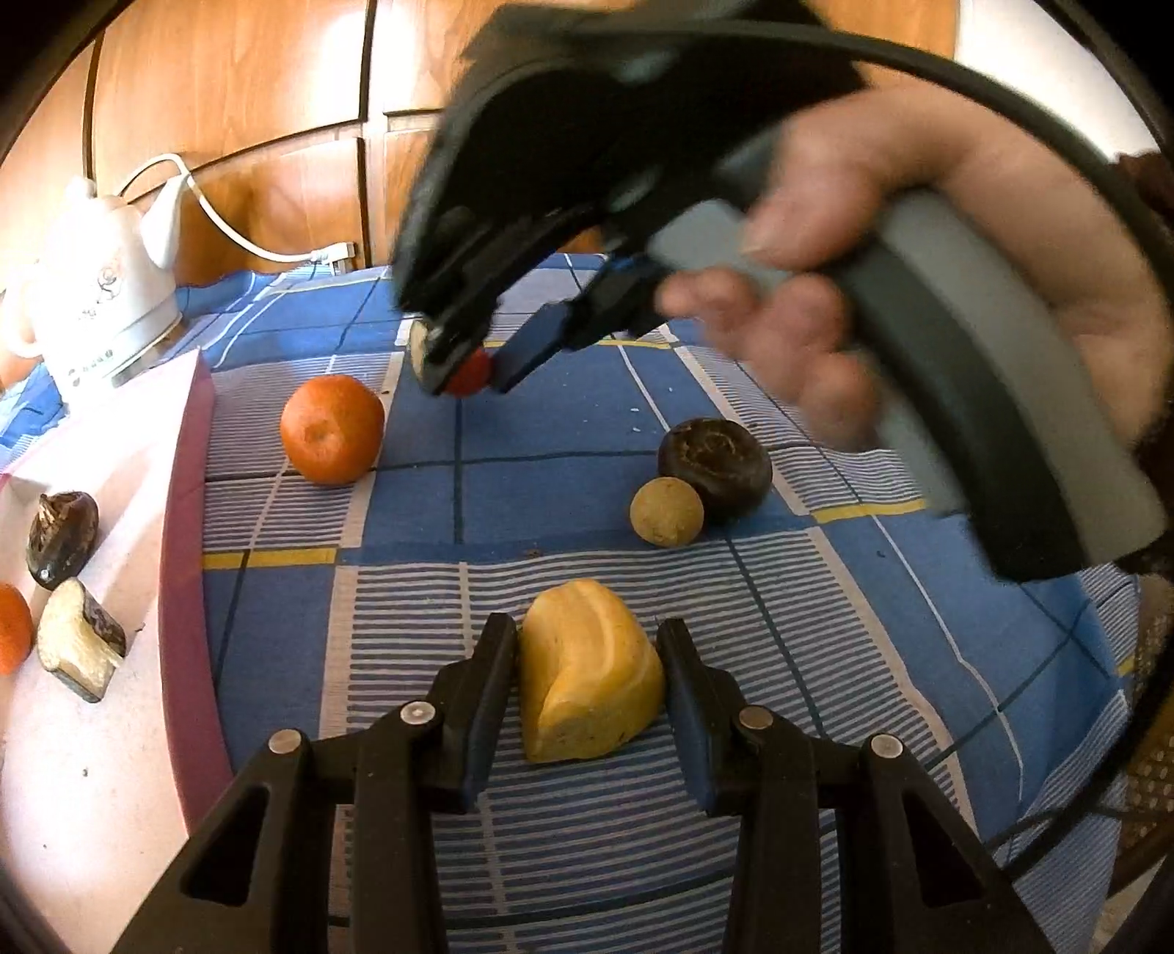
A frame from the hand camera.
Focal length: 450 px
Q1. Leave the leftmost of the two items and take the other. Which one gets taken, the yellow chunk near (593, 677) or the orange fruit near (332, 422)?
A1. the yellow chunk

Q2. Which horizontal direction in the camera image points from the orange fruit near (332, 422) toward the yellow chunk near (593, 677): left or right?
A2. right

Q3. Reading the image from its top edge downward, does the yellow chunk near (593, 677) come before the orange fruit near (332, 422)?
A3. no

